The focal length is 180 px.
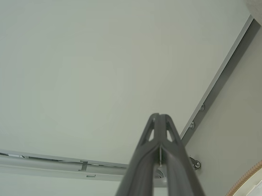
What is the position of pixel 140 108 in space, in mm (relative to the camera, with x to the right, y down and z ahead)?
(43, 45, 729)

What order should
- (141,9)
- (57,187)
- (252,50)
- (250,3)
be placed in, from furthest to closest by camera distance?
(57,187)
(252,50)
(141,9)
(250,3)

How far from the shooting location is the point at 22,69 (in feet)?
2.03

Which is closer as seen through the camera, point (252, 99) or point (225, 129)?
point (252, 99)

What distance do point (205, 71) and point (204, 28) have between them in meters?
0.16

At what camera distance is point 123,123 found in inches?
30.14

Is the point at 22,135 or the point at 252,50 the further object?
the point at 22,135

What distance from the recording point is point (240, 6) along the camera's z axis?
532mm

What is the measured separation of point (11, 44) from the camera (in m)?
0.57

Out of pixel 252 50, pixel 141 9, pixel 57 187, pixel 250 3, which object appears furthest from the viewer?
pixel 57 187

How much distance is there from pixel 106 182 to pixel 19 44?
609 mm

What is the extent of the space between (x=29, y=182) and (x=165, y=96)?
0.61m

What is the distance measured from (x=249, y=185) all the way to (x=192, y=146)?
1.532ft

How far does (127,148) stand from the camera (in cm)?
84.7

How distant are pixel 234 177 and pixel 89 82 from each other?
0.61m

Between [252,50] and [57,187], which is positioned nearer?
[252,50]

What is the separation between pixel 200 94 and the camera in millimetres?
704

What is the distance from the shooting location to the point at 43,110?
27.69 inches

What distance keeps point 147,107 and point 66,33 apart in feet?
1.28

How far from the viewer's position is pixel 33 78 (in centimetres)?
63.6

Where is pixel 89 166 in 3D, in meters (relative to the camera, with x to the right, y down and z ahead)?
(-0.193, 0.328, 0.847)

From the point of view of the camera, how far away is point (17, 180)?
68.1 centimetres

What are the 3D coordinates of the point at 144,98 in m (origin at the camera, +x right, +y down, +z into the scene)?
(0.052, 0.001, 0.703)
